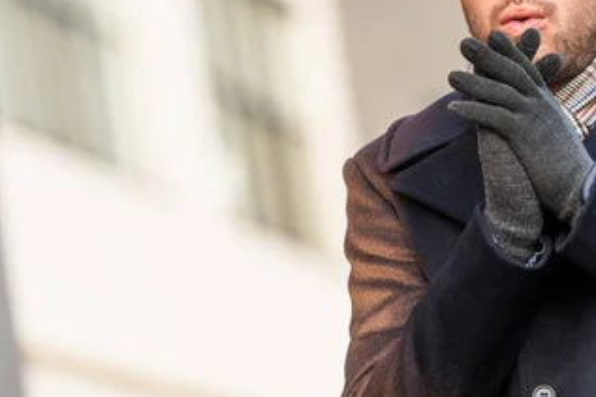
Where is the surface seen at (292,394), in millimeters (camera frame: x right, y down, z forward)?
(-39, 1372, 18069)

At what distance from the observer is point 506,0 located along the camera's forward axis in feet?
11.0

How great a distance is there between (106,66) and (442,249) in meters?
13.3

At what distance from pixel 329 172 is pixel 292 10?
1.34m

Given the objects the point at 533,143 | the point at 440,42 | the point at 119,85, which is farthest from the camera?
the point at 440,42

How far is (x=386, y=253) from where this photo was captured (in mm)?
3553

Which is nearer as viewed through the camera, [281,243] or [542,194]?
[542,194]

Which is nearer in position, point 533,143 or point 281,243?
point 533,143

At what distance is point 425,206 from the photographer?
3.53 meters

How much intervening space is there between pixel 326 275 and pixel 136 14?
309cm

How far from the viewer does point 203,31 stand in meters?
18.2

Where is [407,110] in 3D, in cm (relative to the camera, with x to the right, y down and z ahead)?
(100, -81, 2355)

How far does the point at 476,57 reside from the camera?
10.2ft

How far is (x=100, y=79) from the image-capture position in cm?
1655

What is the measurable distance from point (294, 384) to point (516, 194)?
49.4 feet

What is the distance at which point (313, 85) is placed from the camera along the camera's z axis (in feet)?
66.6

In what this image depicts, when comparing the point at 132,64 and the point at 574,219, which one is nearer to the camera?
the point at 574,219

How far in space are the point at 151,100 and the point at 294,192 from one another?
9.25 feet

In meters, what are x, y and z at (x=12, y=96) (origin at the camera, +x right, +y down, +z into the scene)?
(-1.68, -0.60, 15.17)

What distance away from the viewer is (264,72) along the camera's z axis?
1941 cm

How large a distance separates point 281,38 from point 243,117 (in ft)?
5.40

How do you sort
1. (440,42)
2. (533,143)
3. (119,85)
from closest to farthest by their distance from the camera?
1. (533,143)
2. (119,85)
3. (440,42)

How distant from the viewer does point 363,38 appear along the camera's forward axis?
2411 cm
